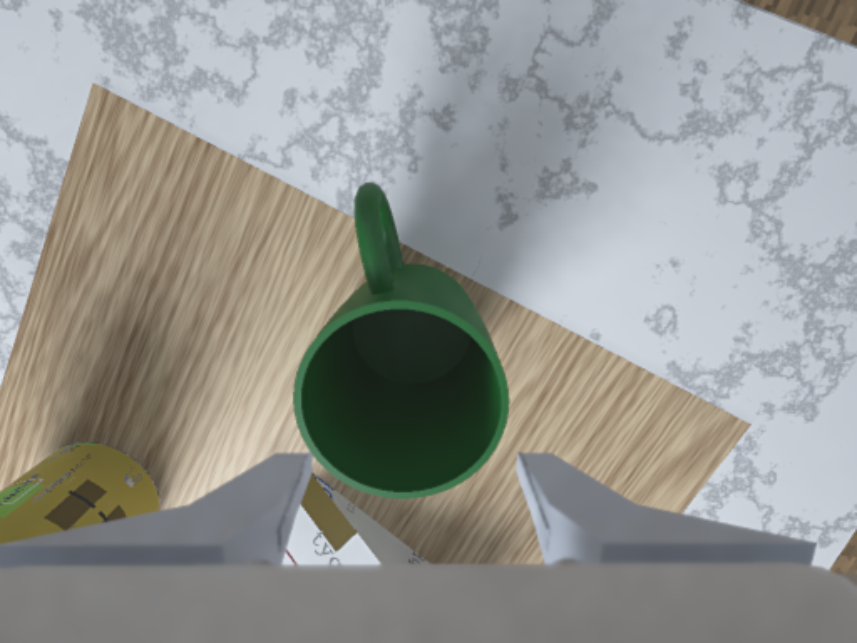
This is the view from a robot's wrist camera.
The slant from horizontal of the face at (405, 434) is 88°.
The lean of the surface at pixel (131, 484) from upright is 0°.
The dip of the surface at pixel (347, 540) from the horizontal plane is 26°.
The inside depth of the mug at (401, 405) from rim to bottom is 9.6 cm.
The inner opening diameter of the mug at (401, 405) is 7.3 cm.
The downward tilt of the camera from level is 74°.
